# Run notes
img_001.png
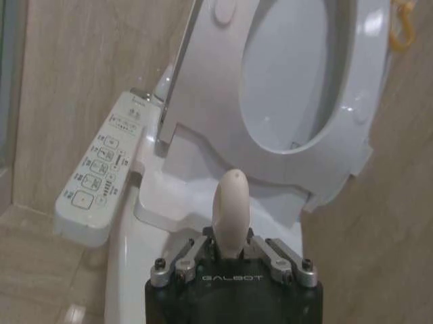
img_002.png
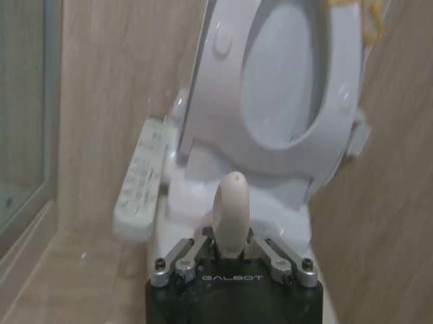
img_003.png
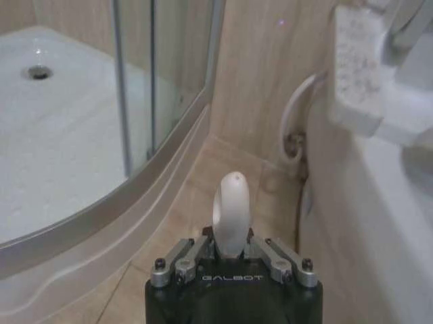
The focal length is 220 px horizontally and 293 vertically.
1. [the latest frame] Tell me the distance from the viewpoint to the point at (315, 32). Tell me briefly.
Around 0.68 m.
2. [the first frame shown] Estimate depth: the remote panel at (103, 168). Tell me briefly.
0.32 m from the camera.
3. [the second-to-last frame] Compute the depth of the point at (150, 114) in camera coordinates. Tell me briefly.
Close to 0.78 m.
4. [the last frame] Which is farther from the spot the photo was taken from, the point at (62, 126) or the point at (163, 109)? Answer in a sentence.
The point at (62, 126) is the more distant one.
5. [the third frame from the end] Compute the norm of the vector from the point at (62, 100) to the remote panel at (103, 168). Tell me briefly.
Around 0.44 m.
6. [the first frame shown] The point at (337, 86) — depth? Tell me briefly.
0.42 m or so.
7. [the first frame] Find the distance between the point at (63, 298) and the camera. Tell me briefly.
Close to 0.66 m.
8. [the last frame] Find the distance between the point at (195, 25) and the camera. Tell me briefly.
Around 0.70 m.
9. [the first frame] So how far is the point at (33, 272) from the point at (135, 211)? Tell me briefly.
Close to 0.52 m.
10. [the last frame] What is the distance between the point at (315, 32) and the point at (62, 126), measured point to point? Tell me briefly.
Approximately 0.87 m.
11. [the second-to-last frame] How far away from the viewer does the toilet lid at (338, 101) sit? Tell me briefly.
About 0.47 m from the camera.
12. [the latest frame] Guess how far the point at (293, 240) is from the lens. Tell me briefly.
0.76 m from the camera.
